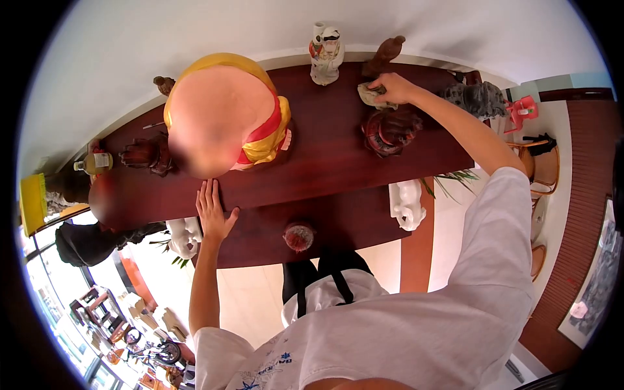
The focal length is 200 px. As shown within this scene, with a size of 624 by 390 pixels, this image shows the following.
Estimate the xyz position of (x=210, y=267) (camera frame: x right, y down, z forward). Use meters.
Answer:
(-0.287, 0.203, 0.416)

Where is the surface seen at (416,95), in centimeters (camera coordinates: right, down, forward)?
(19.5, -19.2, 36.0)

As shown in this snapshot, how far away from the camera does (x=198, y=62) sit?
16.9 cm

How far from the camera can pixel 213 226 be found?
0.495 m

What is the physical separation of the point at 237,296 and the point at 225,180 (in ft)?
5.366

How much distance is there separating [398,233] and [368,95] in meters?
0.637

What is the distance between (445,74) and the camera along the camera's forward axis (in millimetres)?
562

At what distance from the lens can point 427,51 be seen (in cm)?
45.5

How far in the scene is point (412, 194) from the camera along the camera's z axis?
69.4cm

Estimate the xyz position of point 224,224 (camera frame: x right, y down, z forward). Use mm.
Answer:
(-283, 107, 512)

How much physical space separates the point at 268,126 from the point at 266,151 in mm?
39

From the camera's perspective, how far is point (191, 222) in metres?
0.766

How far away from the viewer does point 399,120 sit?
37.9cm

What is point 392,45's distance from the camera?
0.346 metres

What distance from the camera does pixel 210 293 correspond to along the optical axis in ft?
1.199
